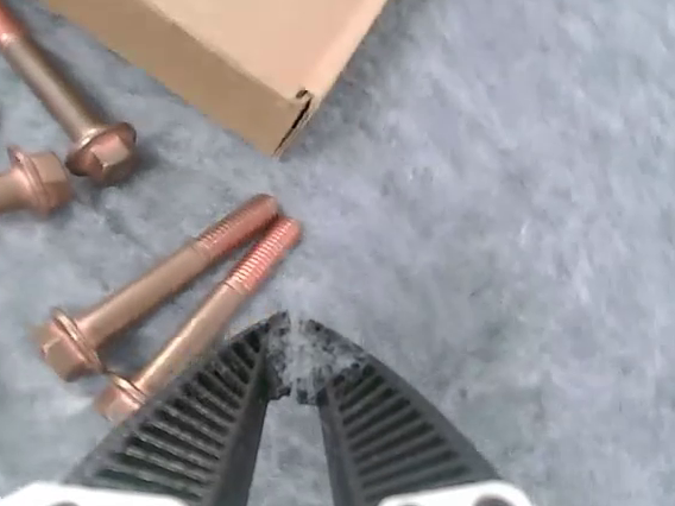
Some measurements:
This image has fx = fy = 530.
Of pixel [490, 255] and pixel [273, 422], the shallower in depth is pixel [273, 422].
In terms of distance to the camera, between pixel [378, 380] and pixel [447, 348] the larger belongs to pixel [447, 348].
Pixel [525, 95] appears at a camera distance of 21.0cm.
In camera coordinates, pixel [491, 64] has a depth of 20.9cm.
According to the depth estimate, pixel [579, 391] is 18.6cm from the camera.
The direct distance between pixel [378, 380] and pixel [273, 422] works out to 5.5cm.
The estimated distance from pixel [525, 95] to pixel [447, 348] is 10.7cm.
